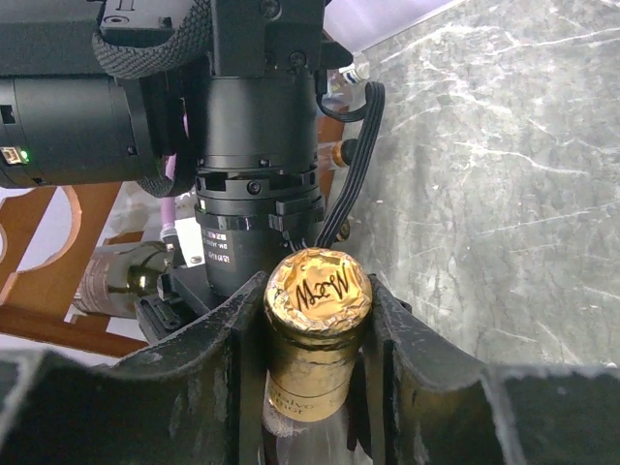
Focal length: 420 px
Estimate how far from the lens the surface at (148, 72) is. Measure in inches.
about 6.0 in
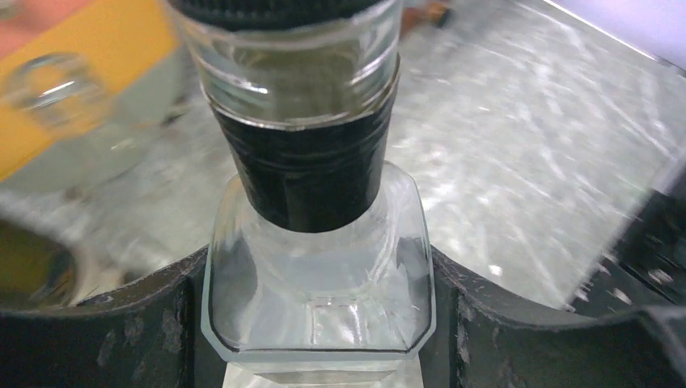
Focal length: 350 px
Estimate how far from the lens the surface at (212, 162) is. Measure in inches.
about 16.7 in
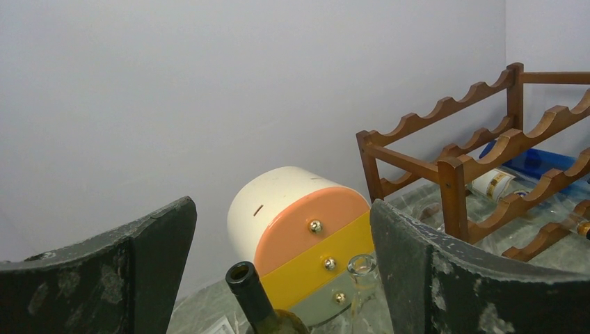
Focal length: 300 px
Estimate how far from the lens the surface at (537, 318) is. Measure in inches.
about 2.0 in
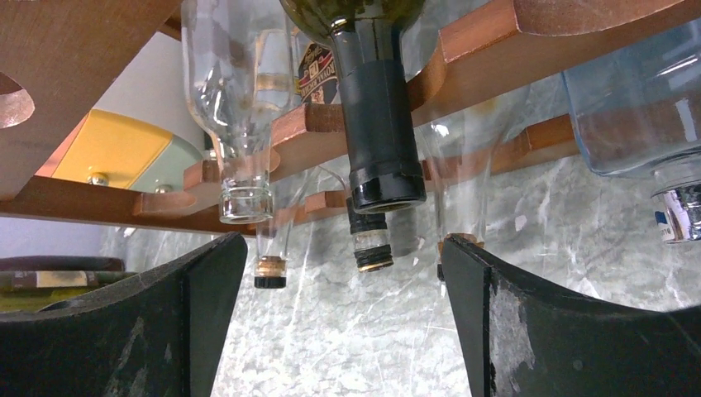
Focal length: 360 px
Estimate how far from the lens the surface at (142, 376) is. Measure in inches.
about 3.1 in
